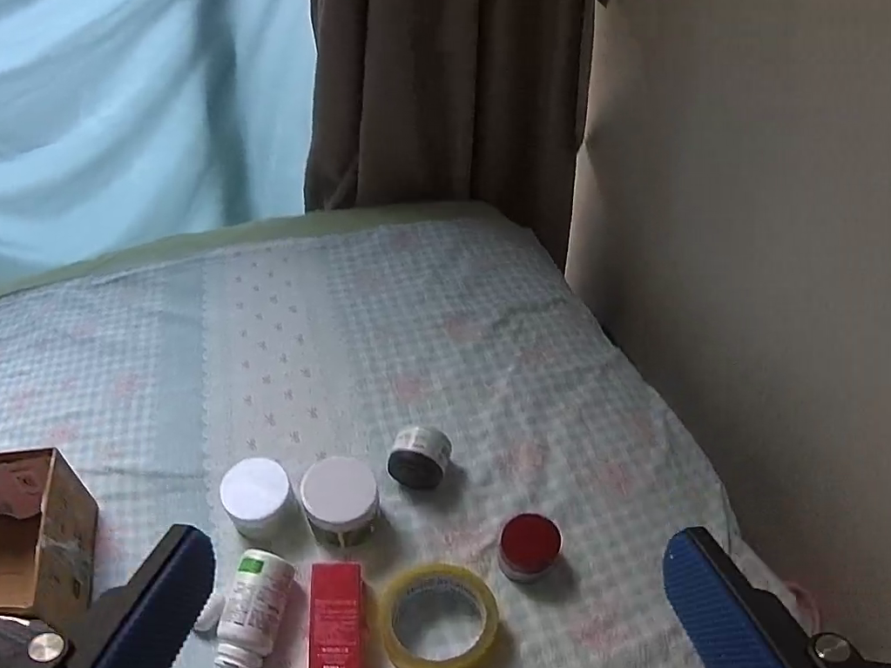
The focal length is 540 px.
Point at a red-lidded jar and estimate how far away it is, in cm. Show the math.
Position in the image: (529, 545)
Endpoints: (498, 547), (561, 547)
Apparent span = 561 - 498 = 63 px
Real span ~ 5.3 cm
Distance from the camera = focal length * real span / apparent span = 540 * 5.3 / 63 = 45.4 cm
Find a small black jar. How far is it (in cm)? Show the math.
Position in the image: (420, 455)
Endpoints: (408, 489), (429, 427)
Apparent span = sqrt((429 - 408)**2 + (489 - 427)**2) = 65 px
Real span ~ 6.3 cm
Distance from the camera = focal length * real span / apparent span = 540 * 6.3 / 65 = 52.3 cm
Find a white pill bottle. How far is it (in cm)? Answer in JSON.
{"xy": [254, 610], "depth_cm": 38.1}
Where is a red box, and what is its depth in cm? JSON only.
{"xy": [337, 620], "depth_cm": 38.4}
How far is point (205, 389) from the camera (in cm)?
58.8
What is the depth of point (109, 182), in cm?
89.3
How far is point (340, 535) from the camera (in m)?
0.446
